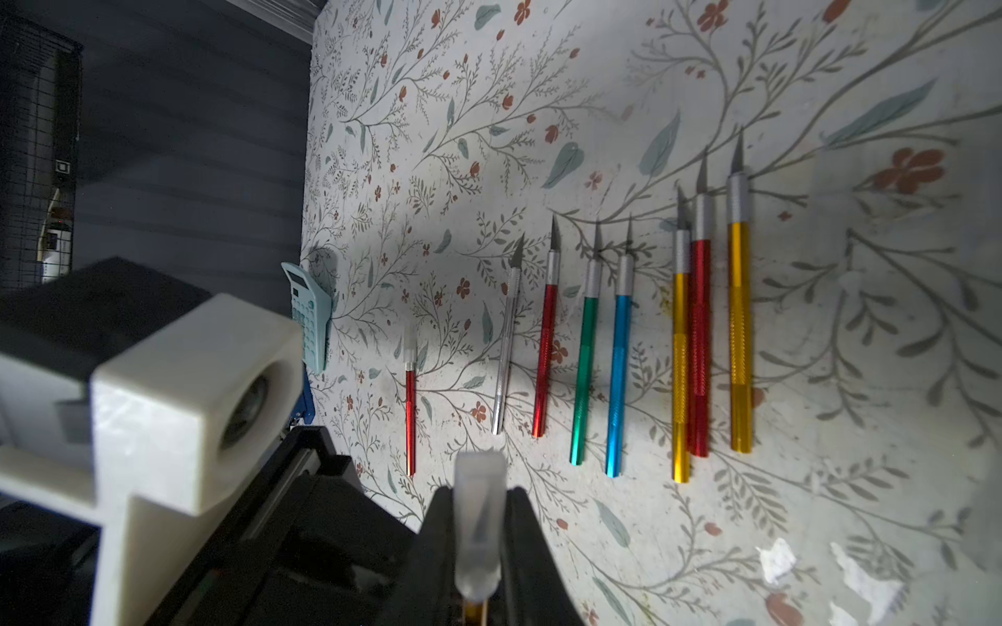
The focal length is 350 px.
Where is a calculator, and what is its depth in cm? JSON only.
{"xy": [311, 301], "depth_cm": 49.1}
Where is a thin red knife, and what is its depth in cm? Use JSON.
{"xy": [555, 236], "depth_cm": 22.9}
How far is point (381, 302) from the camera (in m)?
0.398
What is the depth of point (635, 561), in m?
0.186
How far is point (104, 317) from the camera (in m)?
0.064
